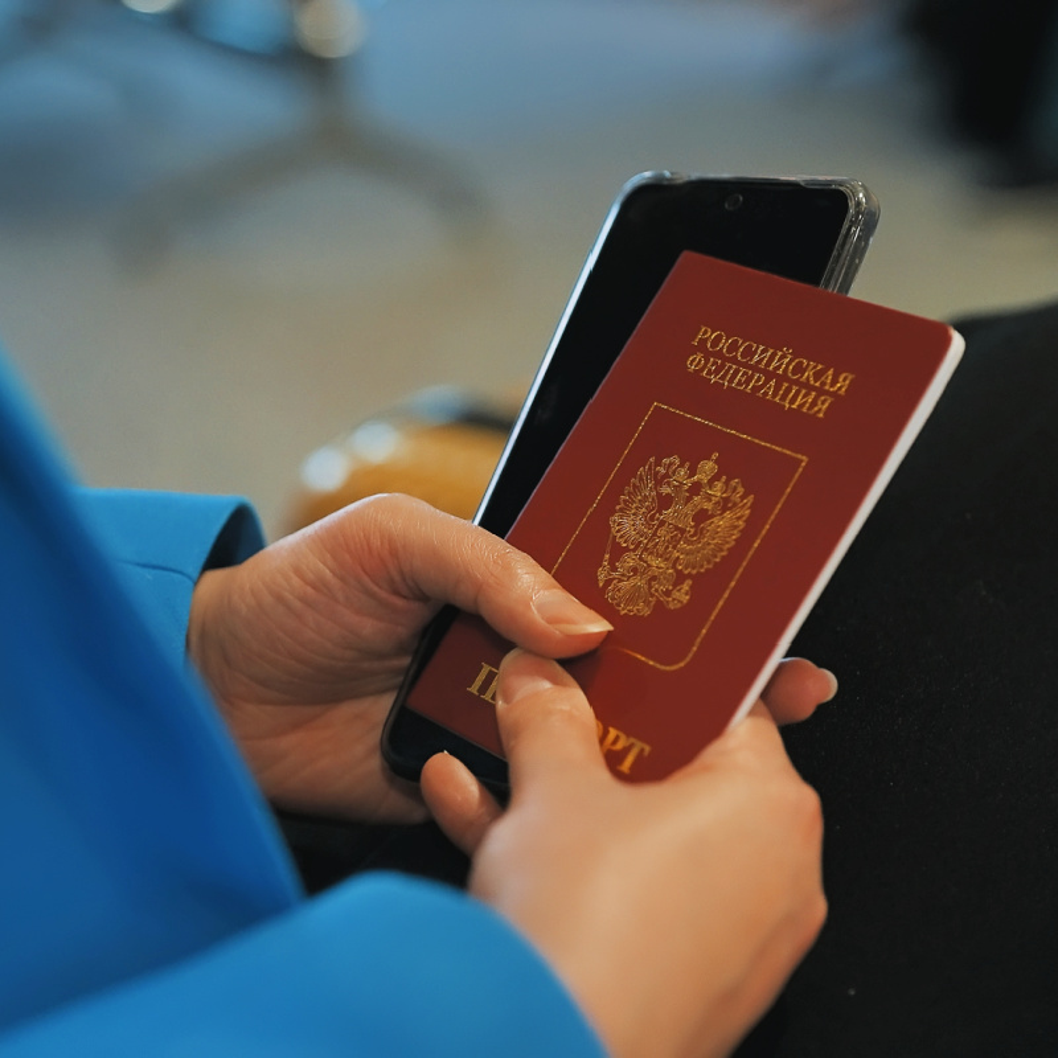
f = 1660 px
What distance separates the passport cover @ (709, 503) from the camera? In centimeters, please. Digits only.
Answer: 35.9
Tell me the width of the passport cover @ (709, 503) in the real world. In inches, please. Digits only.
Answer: 2.9
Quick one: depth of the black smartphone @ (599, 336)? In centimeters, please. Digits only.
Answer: 41.4
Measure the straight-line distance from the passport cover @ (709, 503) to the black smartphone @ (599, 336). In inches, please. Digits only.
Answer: 2.9
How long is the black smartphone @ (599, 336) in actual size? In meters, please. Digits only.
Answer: 0.171
